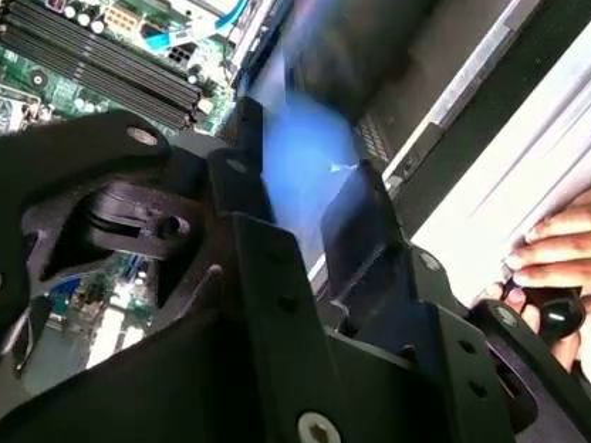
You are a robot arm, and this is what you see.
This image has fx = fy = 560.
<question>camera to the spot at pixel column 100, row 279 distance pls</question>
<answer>Its depth is about 46 centimeters.</answer>
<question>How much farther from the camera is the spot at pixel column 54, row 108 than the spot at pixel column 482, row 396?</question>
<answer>Around 29 centimeters deeper.</answer>
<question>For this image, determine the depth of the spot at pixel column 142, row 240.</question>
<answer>About 10 centimeters.</answer>
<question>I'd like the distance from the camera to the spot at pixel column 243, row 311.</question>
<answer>It's about 8 centimeters away.</answer>
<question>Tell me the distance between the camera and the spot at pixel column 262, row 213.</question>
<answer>Approximately 10 centimeters.</answer>
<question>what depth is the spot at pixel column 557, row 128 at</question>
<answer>The spot at pixel column 557, row 128 sits about 42 centimeters away.</answer>
